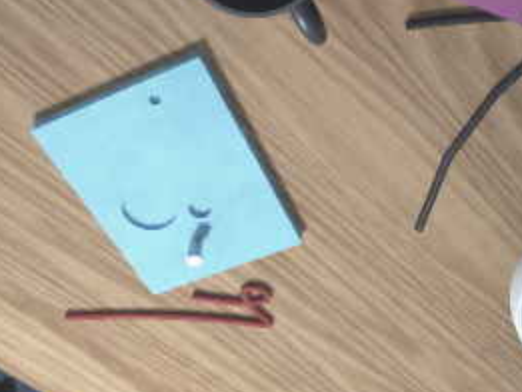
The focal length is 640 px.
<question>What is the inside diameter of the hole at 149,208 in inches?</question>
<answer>1.7</answer>
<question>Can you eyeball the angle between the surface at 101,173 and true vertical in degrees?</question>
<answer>90</answer>
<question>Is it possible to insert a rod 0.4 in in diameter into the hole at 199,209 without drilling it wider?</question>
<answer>Yes</answer>
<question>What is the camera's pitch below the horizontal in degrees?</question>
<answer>54</answer>
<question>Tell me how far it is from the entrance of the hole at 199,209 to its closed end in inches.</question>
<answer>0.2</answer>
